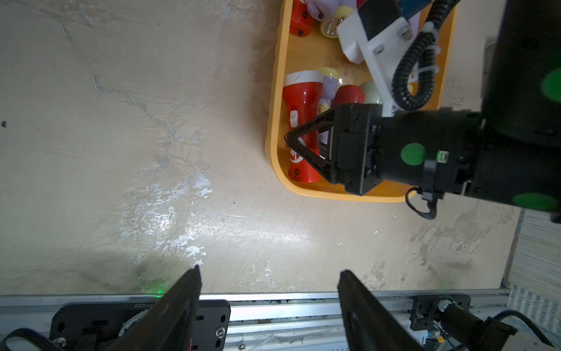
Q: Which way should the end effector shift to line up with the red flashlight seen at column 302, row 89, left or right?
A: right
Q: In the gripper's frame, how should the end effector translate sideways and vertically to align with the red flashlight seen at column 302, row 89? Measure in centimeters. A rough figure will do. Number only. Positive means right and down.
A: (4, -6)
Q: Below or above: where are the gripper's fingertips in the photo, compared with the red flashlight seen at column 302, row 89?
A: below
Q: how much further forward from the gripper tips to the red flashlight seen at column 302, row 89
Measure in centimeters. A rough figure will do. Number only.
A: 18
